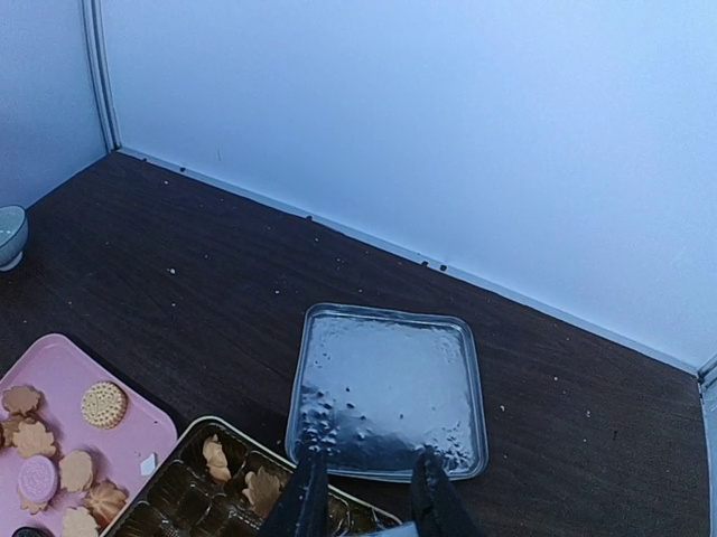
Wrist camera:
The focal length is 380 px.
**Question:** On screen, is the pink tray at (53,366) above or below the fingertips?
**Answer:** above

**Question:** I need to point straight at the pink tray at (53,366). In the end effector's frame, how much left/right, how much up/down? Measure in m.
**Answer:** 0.334 metres to the left and 0.132 metres down

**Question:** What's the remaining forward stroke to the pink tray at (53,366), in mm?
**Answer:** 169 millimetres

